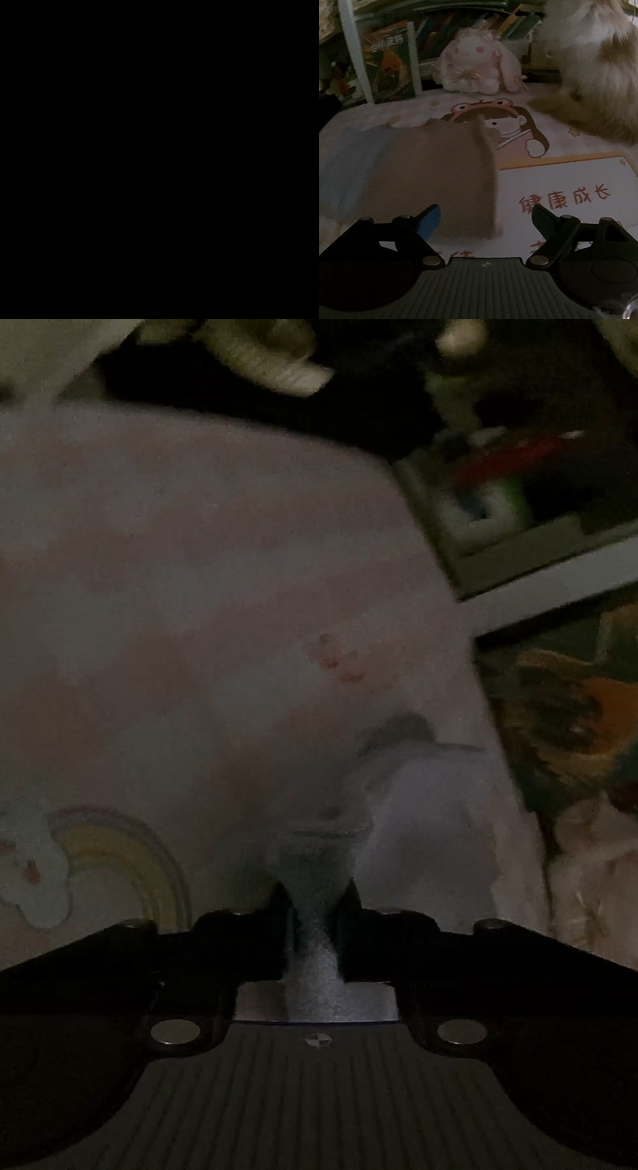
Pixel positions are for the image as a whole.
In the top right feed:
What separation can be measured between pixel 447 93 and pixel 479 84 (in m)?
0.097

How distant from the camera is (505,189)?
0.239 metres

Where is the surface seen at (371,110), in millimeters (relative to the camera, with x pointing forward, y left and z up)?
(468, 321, 147)

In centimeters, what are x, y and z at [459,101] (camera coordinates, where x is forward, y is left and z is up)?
(42.4, 4.4, 13.8)

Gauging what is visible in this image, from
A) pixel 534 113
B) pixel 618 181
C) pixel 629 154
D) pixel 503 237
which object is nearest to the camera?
pixel 503 237

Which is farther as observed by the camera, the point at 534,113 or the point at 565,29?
the point at 534,113

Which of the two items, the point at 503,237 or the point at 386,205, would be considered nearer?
the point at 503,237

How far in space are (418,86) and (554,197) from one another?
17.79 inches

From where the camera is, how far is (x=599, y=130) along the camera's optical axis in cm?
29.3

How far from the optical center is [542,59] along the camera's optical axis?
1.536ft

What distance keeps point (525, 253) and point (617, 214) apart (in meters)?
0.139

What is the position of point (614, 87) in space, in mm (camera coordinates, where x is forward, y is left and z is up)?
(245, -245, 132)

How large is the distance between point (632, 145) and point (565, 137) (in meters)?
0.156

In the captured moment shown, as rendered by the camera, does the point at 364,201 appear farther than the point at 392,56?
No

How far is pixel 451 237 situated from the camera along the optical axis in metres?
0.190

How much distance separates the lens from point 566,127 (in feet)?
1.050

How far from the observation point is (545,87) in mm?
455

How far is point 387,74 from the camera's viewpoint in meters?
0.437

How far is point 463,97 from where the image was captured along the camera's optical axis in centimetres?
43.9

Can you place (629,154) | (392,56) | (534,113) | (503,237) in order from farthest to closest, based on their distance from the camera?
1. (392,56)
2. (534,113)
3. (629,154)
4. (503,237)

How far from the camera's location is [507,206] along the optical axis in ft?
0.723

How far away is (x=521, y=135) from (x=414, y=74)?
33.9cm

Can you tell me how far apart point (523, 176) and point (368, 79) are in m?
0.527
